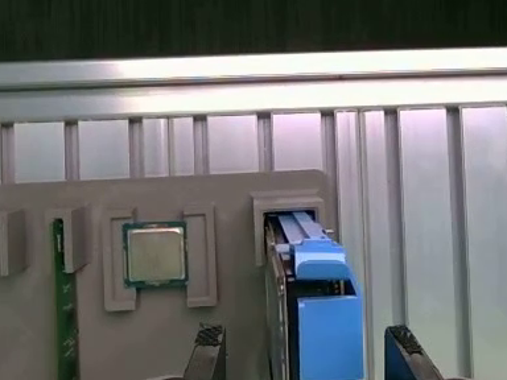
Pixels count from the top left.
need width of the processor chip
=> Around 3.5 centimeters, I'd say.
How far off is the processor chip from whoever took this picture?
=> Estimated at 29.9 centimeters.
